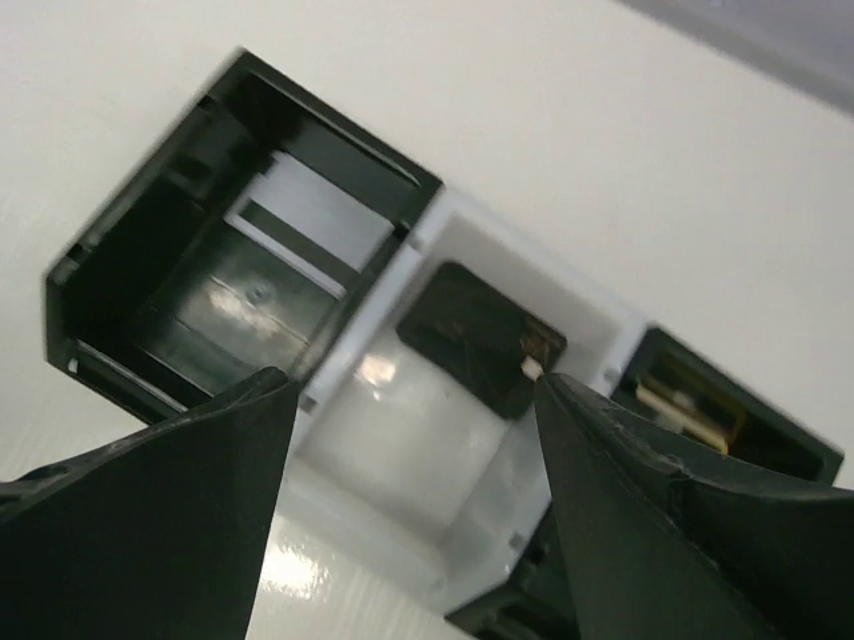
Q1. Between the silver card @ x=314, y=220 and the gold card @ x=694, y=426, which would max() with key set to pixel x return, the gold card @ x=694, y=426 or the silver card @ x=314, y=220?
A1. the gold card

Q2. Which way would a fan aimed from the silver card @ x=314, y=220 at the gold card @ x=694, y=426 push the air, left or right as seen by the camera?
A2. right

